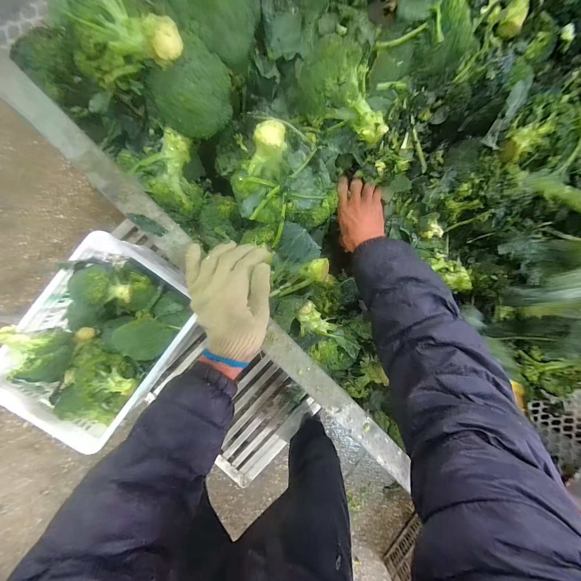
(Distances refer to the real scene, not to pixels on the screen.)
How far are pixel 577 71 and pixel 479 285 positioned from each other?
0.417 metres

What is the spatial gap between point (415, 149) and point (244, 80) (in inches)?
12.67

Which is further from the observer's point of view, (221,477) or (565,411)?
(221,477)

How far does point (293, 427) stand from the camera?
1086 mm

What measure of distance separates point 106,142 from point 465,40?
0.583m

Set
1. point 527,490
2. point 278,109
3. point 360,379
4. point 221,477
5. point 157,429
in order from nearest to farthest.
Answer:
point 527,490 < point 157,429 < point 278,109 < point 360,379 < point 221,477

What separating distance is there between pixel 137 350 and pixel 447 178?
839mm

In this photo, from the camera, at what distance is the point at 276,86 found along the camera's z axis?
1.499 feet

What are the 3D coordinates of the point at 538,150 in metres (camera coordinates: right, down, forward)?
(0.463, -0.262, 0.527)

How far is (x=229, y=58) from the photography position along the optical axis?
0.413m

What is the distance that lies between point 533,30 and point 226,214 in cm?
63.9

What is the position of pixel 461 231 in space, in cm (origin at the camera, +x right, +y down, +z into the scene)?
(36.4, -12.5, 60.1)

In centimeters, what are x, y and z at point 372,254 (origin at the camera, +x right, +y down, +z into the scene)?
(11.8, -5.1, 40.6)

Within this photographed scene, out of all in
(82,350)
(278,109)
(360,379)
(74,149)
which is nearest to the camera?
(74,149)

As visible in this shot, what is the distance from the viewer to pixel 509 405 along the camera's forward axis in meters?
0.273

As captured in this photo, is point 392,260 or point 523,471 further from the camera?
point 392,260

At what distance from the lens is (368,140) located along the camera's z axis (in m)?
0.450

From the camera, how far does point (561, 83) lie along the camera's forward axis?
0.526m

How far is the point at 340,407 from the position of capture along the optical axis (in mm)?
405

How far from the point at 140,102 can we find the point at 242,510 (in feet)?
4.736

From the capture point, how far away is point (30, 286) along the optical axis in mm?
1103

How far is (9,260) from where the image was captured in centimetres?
106.8

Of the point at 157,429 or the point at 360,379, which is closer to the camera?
the point at 157,429
